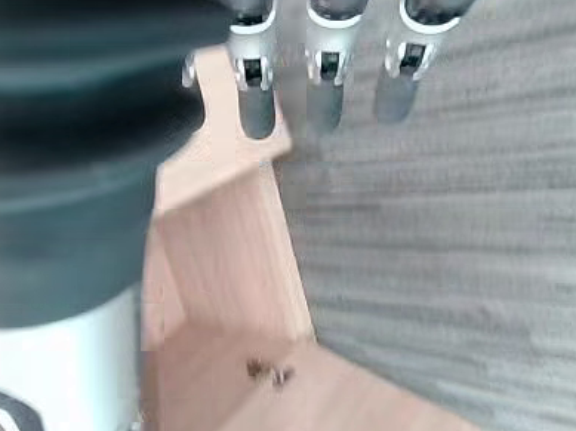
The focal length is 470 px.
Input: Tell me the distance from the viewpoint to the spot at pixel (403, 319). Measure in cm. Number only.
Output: 89.7
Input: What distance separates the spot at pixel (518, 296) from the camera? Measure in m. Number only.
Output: 0.774
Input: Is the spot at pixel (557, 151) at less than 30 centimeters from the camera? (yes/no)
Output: No.
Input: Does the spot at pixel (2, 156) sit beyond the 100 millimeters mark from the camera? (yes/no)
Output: No.
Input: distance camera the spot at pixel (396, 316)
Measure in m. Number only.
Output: 0.900
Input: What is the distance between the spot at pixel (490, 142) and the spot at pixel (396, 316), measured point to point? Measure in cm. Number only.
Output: 36.3
